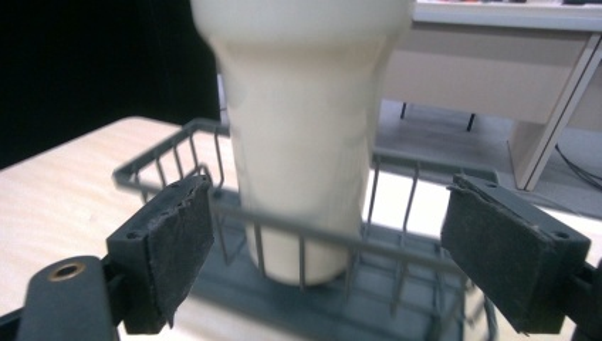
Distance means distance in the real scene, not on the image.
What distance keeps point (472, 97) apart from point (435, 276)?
1.374m

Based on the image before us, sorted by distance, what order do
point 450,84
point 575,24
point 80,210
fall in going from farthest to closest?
point 450,84, point 575,24, point 80,210

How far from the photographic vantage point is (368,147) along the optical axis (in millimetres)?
159

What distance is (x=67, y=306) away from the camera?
51mm

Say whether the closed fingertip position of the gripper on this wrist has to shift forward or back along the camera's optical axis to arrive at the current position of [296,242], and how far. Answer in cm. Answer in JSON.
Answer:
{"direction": "forward", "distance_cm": 6.6}

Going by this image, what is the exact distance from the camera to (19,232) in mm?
303

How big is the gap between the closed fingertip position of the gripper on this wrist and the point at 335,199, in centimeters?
4.9

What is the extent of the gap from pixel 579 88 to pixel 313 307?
4.856ft

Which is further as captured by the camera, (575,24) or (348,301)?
(575,24)

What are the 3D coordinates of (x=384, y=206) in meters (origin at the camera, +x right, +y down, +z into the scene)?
(0.090, 0.039, 0.332)

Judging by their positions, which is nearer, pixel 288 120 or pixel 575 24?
pixel 288 120

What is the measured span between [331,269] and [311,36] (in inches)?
5.54

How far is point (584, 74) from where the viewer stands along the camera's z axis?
114.4 centimetres

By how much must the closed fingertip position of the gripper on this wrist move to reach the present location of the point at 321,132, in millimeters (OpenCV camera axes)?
(1, -23, 24)

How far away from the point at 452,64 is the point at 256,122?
55.82 inches

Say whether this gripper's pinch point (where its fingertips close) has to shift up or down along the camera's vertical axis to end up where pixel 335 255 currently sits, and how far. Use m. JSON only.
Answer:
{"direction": "down", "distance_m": 0.045}

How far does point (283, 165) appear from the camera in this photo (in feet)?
0.481

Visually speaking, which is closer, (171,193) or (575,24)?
(171,193)

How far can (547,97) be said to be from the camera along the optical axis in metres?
1.240

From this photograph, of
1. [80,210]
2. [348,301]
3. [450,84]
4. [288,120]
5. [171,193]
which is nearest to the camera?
[171,193]

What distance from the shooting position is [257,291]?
230 mm

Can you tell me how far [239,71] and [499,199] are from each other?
0.104 meters

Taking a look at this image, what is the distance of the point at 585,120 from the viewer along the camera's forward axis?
1.227m

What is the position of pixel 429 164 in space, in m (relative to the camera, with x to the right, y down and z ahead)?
(0.091, -0.004, 0.218)

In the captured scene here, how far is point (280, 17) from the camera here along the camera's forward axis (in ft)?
0.346

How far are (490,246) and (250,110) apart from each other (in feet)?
0.340

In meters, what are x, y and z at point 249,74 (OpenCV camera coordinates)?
(-0.021, -0.039, 0.127)
